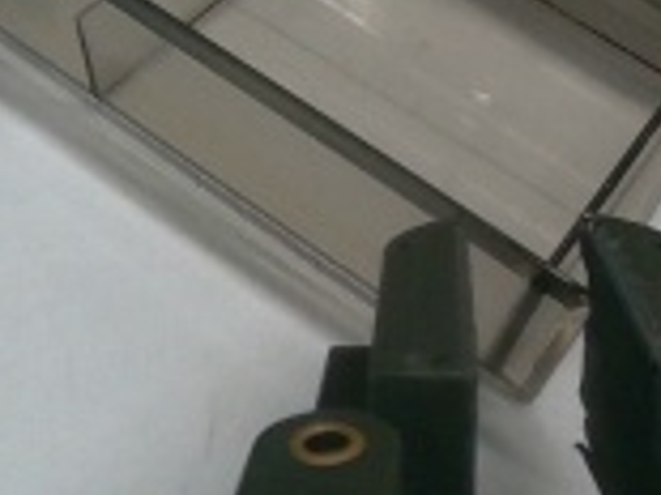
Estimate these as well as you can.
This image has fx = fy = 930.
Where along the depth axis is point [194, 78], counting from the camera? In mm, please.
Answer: Roughly 131 mm from the viewpoint.
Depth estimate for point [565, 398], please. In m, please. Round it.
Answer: The depth is 0.11 m.
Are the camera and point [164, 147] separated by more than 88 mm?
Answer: yes
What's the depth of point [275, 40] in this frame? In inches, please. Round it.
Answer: The camera is 6 in from point [275, 40].
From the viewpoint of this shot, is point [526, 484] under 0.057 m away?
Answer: no
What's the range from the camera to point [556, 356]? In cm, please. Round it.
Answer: Roughly 11 cm from the viewpoint.
